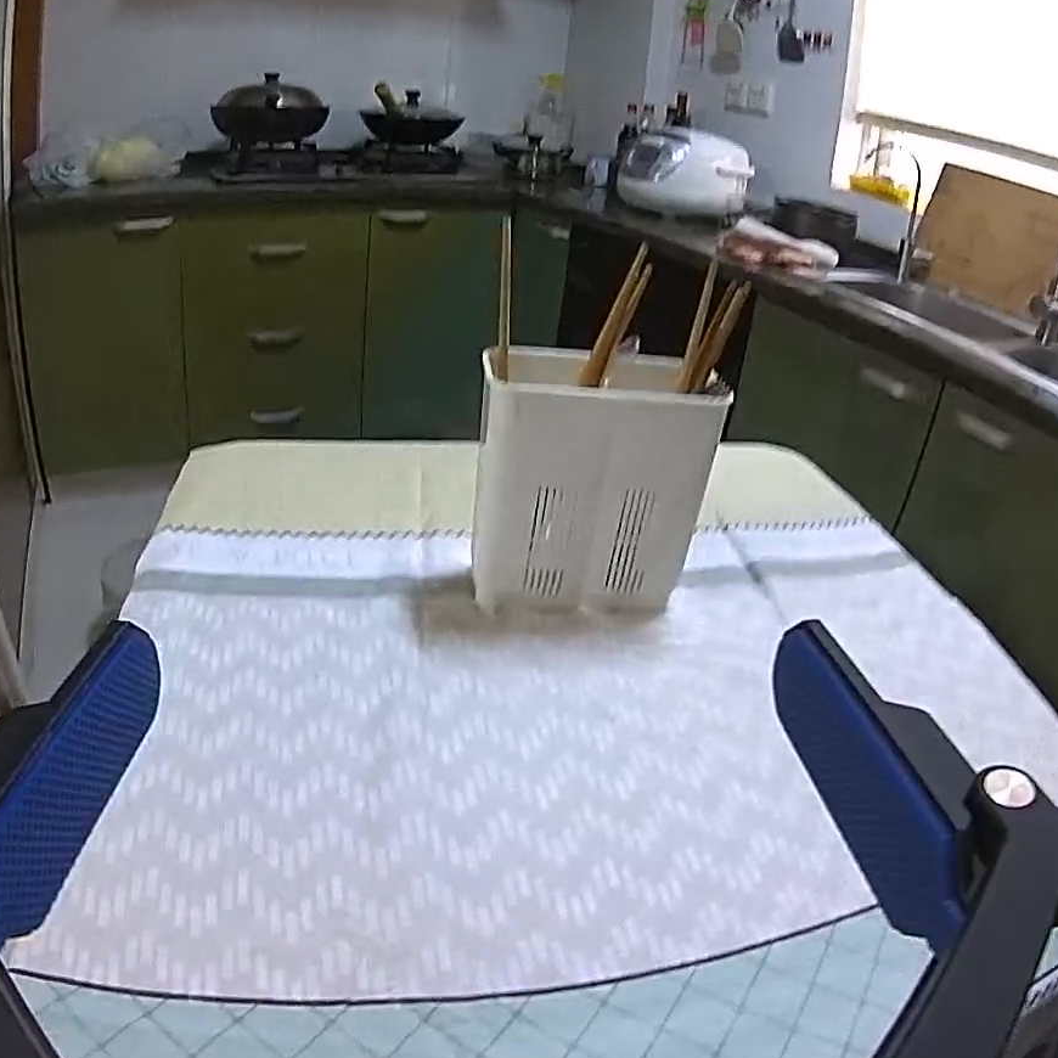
the white slotted utensil holder near (600, 478) how wide Answer: Probably around 5.5 inches.
Which of these two is further from the camera: the table near (448, 794), the white slotted utensil holder near (600, 478)? Answer: The white slotted utensil holder is farther.
